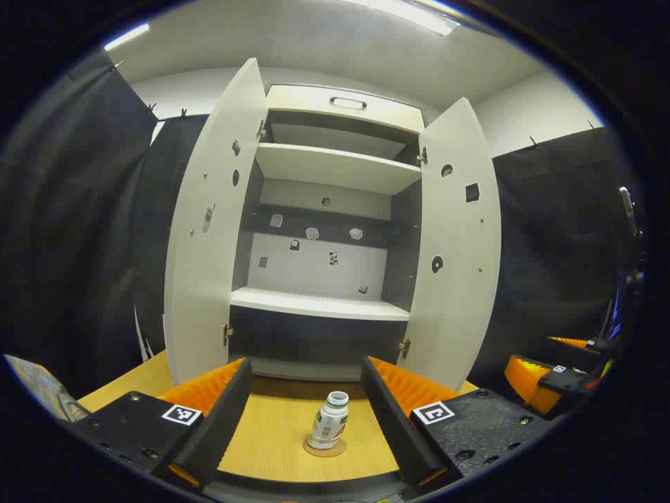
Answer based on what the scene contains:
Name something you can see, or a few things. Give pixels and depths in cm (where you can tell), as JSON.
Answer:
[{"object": "wooden table", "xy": [268, 433]}, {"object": "round coaster", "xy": [324, 448]}, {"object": "bottle", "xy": [329, 420], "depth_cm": 27.2}]

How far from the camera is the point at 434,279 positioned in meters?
0.460

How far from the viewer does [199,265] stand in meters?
0.290

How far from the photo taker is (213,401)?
75 millimetres

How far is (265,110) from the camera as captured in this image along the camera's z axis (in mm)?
492

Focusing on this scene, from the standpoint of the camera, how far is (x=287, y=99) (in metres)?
0.528

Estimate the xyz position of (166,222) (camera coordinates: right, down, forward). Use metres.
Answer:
(-0.764, -0.158, 0.804)

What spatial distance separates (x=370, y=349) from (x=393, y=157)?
79.4 cm

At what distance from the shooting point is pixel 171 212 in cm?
81.6

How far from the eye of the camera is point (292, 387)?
0.560 m

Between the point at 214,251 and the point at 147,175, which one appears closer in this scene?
the point at 214,251

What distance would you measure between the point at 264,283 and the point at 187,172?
1.864 feet

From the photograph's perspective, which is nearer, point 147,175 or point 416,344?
point 416,344

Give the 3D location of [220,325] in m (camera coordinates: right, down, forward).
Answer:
(-0.232, 0.174, 0.390)

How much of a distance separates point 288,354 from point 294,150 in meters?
0.648

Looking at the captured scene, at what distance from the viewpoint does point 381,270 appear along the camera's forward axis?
2.656ft

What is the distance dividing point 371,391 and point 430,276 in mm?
412

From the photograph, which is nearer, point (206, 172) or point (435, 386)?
point (435, 386)
